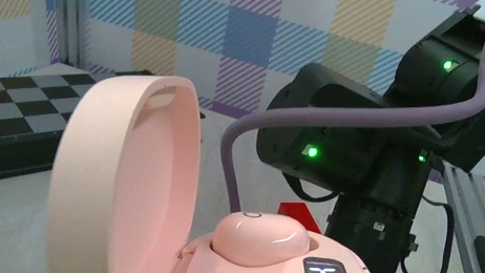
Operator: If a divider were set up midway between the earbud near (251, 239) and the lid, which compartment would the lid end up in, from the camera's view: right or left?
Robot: Left.
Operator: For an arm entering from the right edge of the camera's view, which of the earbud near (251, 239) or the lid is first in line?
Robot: The earbud.
